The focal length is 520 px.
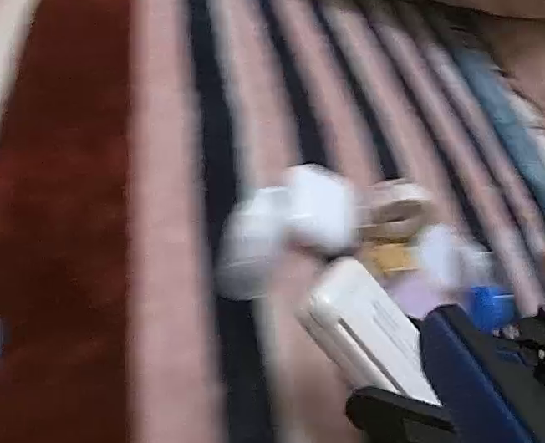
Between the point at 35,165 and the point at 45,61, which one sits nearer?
the point at 35,165

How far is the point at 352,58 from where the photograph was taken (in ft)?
1.475

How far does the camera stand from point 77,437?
0.517ft

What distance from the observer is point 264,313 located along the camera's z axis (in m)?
0.235

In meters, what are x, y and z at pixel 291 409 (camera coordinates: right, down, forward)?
(0.009, 0.081, 0.210)

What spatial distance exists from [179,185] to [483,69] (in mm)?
521

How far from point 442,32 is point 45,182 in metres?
0.589

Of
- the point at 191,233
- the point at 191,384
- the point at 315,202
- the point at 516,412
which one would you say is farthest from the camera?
the point at 315,202

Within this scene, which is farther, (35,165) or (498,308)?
(498,308)

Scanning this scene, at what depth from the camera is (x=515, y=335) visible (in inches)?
7.62

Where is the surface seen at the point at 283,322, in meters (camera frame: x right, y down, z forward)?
(0.006, 0.047, 0.238)

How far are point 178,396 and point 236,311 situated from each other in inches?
2.05

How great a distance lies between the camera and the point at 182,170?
262mm

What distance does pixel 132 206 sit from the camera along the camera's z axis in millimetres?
230

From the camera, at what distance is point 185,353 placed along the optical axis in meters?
0.201

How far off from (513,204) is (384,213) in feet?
0.671

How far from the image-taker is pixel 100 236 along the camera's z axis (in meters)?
0.212

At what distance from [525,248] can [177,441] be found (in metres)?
0.330

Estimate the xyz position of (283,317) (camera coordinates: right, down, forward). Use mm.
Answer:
(6, 45, 240)

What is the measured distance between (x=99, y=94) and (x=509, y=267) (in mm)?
312

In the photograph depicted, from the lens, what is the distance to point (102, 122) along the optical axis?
9.92 inches

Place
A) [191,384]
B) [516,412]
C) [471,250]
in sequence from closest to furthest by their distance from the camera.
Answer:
[516,412] < [191,384] < [471,250]
